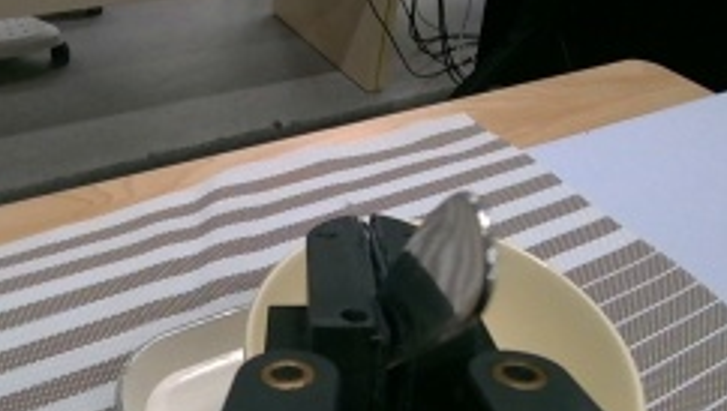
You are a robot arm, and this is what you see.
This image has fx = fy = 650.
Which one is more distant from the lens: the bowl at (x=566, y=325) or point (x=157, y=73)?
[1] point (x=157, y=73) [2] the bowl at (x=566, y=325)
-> [1] point (x=157, y=73)
